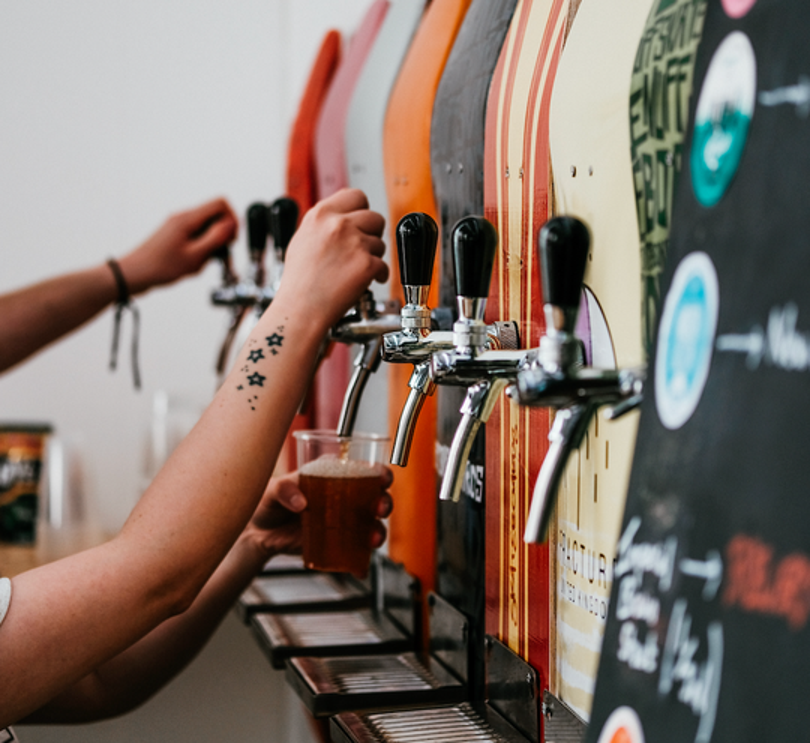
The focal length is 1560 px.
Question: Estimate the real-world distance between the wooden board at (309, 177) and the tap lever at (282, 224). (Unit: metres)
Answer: Roughly 0.4m.

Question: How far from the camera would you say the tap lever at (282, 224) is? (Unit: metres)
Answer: Roughly 1.5m.

